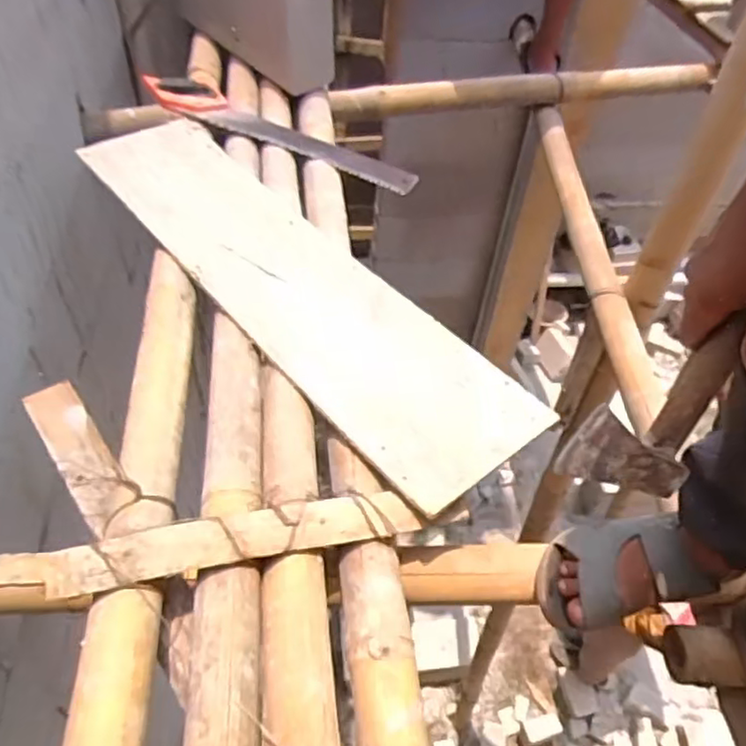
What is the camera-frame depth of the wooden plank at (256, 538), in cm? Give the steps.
Edges: (45, 578), (409, 508)
True span parallel to the image plane: about 35.3 cm
Span in the image = sqrt((409 - 45)^2 + (578 - 508)^2) = 371 px
Focal length: about 650 px
Distance = focal length * true span / span in the image = 650 * 35.3 / 371 = 61.8 cm
